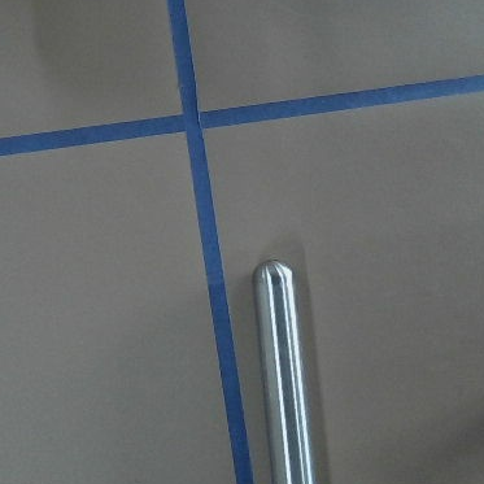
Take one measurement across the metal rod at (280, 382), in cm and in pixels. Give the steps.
True size ≈ 2.2 cm
Edge pixels: (265, 384), (304, 380)
Size in the image = √((304 - 265)² + (384 - 380)²) = 39 px
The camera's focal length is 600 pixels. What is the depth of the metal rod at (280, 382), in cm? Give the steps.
Distance from the camera = focal length × true size / size in the image = 600 × 2.2 / 39 = 33.8 cm
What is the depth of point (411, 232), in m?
0.354
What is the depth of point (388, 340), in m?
0.352
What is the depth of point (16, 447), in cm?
33.1
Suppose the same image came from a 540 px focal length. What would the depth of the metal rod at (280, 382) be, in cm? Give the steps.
Distance from the camera = focal length × true size / size in the image = 540 × 2.2 / 39 = 30.5 cm
